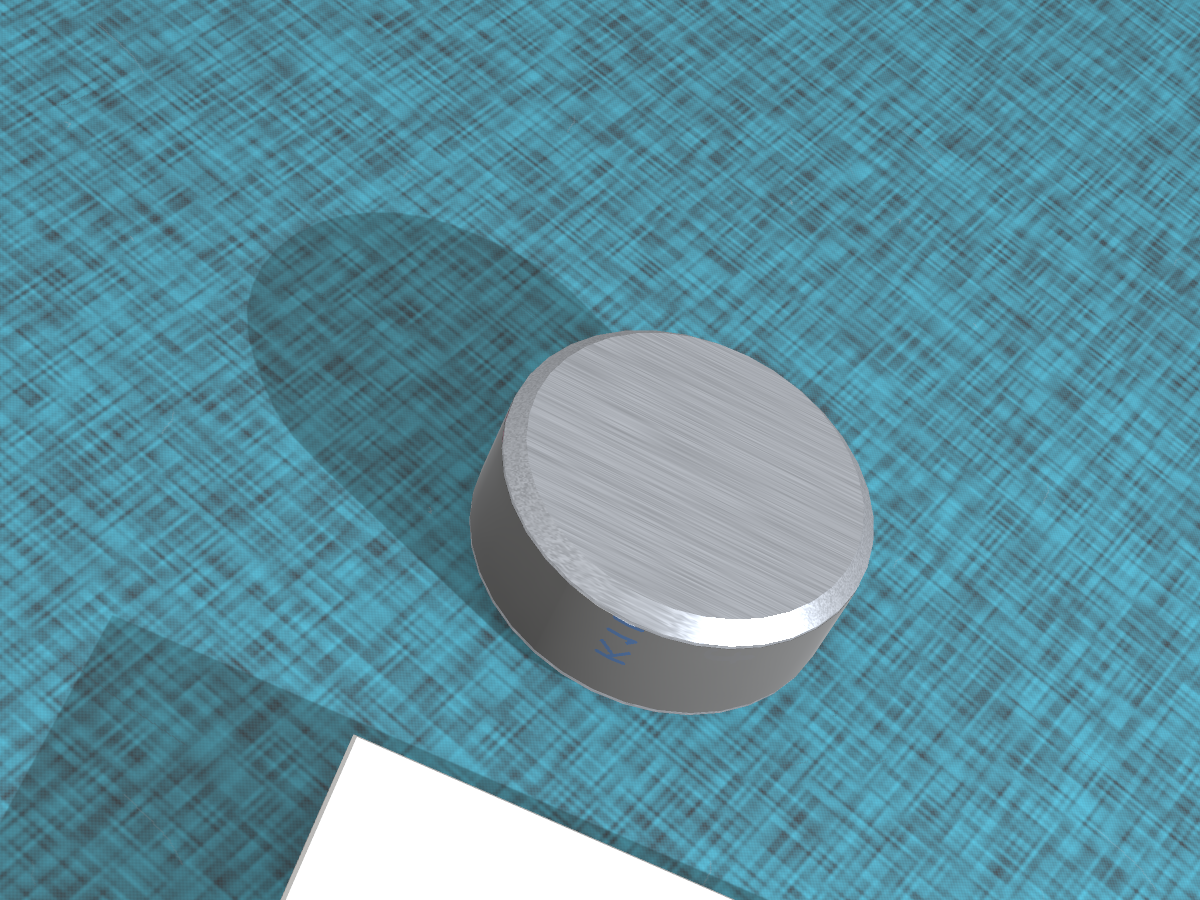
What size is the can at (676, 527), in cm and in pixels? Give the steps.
Actual size ≈ 8.2 cm
Edges: (500, 427), (836, 619)
Size in pixels = √((836 − 500)² + (619 − 427)²) = 387 px
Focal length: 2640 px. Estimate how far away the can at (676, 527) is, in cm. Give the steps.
Distance = focal length × actual size / size in pixels = 2640 × 8.2 / 387 = 55.9 cm
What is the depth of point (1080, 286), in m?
0.698
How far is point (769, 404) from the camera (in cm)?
58.7
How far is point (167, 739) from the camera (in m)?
0.528
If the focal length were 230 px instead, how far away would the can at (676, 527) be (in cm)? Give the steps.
Distance = focal length × actual size / size in pixels = 230 × 8.2 / 387 = 4.9 cm
